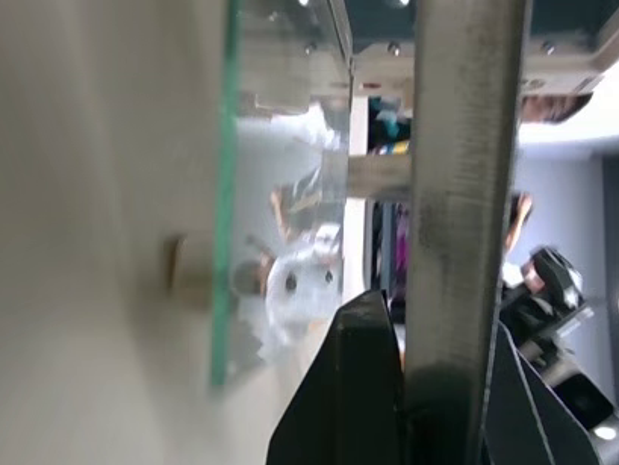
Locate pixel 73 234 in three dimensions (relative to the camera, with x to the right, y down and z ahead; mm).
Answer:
(-49, 0, 128)

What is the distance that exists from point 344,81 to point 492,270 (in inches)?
11.34

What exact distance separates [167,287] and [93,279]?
0.106ft

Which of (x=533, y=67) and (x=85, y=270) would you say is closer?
(x=85, y=270)

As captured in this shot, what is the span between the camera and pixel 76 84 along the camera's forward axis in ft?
0.416

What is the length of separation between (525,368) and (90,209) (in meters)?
0.097

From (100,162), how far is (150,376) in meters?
0.058

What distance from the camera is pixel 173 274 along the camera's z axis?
0.554ft

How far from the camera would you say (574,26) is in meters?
0.335

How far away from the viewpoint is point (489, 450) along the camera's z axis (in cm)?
6.0

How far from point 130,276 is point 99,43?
5.4cm

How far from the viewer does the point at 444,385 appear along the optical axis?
0.193ft

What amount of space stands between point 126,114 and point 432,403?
110 millimetres

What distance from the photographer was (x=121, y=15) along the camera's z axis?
0.463 ft

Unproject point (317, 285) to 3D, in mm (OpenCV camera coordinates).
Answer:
(4, 26, 296)

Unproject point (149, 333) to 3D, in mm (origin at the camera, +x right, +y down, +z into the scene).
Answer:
(-41, 27, 158)

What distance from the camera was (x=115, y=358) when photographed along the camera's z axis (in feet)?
0.471

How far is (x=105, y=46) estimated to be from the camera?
0.446ft

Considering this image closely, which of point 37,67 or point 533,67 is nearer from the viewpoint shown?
point 37,67

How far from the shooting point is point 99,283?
0.449 ft
